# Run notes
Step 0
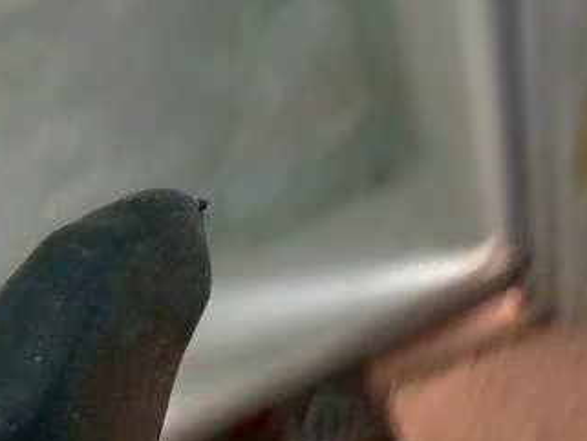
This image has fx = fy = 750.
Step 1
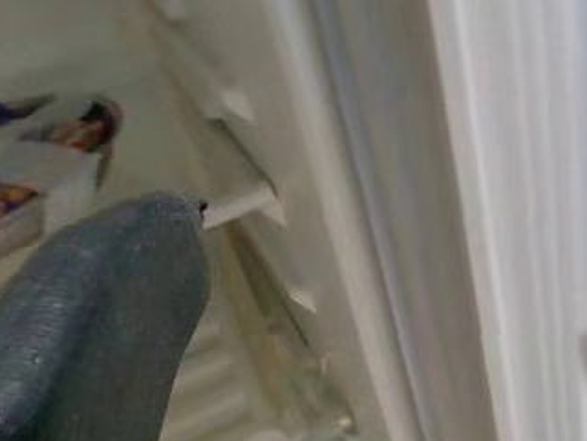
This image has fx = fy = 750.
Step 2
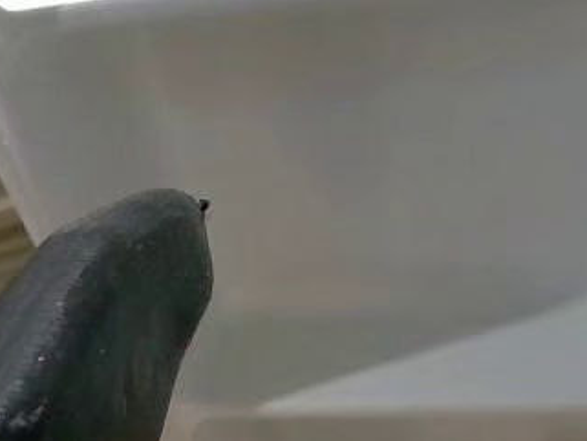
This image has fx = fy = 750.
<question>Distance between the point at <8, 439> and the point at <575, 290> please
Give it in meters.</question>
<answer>0.357</answer>
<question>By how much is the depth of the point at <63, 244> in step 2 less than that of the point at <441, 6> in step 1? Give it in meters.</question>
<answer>0.069</answer>
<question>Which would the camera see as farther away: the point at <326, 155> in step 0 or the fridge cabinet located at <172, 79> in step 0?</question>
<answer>point at <326, 155> in step 0</answer>
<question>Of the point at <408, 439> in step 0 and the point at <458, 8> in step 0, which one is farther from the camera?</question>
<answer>point at <408, 439> in step 0</answer>
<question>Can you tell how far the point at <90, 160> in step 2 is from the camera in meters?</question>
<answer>0.326</answer>
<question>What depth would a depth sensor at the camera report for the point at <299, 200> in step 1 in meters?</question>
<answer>0.345</answer>
